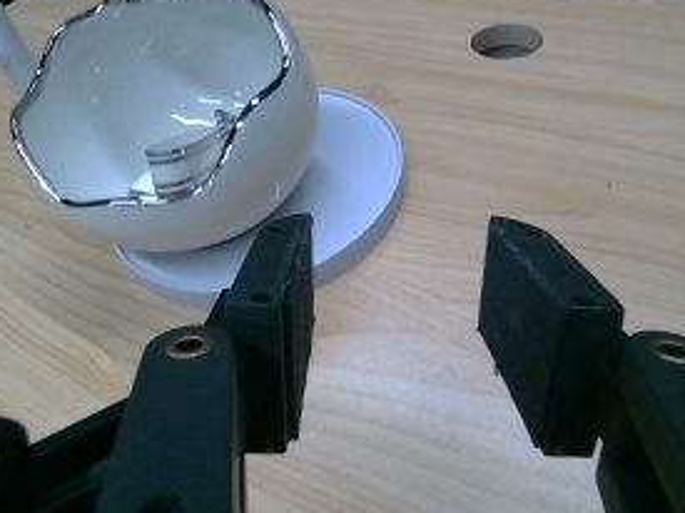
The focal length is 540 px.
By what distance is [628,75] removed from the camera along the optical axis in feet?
1.079

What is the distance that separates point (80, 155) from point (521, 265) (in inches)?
10.09

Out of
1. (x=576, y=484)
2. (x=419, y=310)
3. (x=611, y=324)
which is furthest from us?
(x=419, y=310)

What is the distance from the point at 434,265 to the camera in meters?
0.260

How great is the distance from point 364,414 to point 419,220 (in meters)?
0.107

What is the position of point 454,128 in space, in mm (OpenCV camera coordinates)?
(68, -78, 324)

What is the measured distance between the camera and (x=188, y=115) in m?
0.299

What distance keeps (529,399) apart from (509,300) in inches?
0.65

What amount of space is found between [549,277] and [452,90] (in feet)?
0.968

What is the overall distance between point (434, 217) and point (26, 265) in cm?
23.1

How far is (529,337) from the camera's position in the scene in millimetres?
84

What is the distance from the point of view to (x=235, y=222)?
244 mm

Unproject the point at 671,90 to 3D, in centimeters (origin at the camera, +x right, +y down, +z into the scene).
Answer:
(19.6, -9.9, 31.3)

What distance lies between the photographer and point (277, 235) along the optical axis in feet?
0.325

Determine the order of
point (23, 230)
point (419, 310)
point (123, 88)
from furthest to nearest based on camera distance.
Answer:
1. point (23, 230)
2. point (123, 88)
3. point (419, 310)

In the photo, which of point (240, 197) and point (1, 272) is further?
point (1, 272)

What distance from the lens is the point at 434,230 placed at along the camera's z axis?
27.4cm

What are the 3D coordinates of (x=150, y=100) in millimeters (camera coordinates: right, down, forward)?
(-104, -85, 294)

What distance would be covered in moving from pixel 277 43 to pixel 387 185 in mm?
91

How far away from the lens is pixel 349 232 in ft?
0.864

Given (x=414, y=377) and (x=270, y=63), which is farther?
(x=270, y=63)

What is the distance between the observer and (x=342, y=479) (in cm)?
20.3

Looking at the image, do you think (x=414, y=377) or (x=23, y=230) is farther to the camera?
(x=23, y=230)
